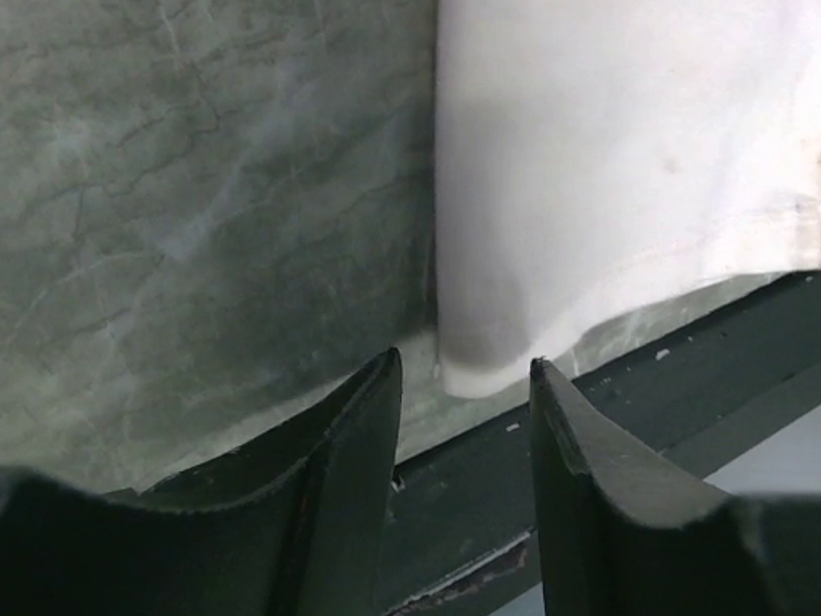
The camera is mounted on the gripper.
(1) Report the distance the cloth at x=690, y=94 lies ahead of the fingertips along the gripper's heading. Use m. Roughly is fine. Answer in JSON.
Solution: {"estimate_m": 0.06}
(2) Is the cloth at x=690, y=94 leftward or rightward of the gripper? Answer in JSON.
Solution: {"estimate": "right"}
